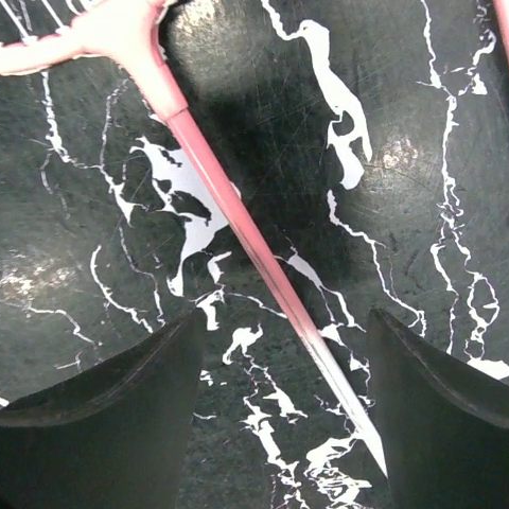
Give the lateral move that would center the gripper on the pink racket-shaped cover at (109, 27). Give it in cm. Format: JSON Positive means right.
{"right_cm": -4.7}
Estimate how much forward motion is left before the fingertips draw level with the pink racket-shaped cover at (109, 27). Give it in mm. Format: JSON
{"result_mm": 45}
